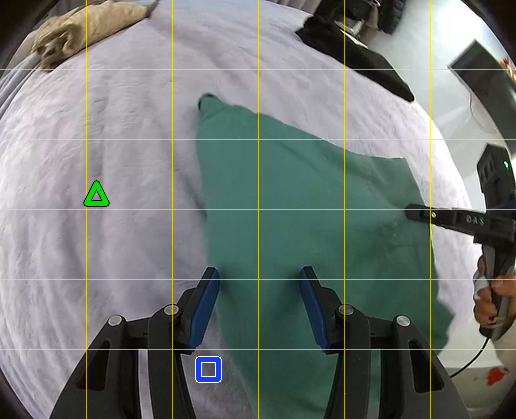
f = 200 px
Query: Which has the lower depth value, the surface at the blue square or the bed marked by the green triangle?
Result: the surface at the blue square
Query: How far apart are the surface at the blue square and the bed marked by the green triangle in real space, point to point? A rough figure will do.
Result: 0.22 meters
